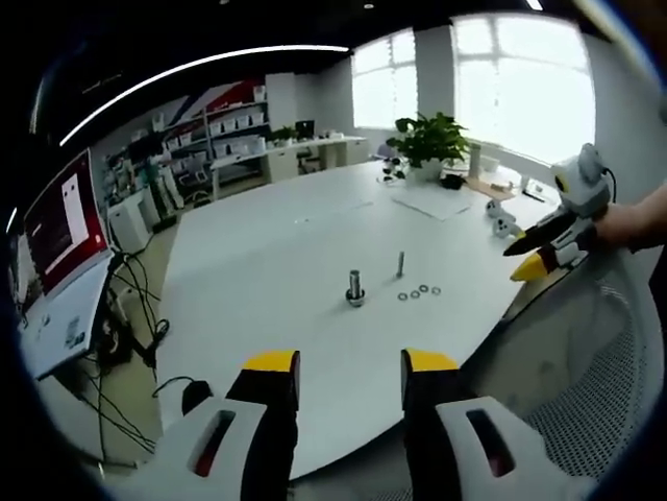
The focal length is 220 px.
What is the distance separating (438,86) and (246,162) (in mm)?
4232

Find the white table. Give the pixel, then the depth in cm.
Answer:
[302, 261], 51.8 cm

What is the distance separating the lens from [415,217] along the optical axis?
67.9 centimetres

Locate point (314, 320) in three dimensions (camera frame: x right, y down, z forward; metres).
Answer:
(-0.057, 0.116, 0.371)

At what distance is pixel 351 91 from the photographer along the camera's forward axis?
3.649 m

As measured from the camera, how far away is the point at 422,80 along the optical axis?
212.7cm

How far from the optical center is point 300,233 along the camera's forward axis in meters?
0.631

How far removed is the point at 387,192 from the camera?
87.9cm

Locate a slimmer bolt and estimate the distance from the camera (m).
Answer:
(400, 263), 0.434 m

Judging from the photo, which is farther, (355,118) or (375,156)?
(355,118)

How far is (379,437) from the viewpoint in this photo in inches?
8.26

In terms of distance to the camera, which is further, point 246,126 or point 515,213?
point 246,126

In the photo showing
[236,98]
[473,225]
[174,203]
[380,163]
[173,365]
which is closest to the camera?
[173,365]

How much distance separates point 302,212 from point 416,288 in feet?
1.630

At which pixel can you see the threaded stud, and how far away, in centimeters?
(355, 288), 37.8 centimeters

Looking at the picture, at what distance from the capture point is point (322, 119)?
4779 millimetres

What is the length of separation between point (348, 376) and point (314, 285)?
0.210m

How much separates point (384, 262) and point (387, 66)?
12.919ft

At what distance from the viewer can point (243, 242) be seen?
61.3 cm

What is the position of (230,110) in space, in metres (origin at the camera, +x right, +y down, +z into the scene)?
(-2.639, -3.273, 3.724)
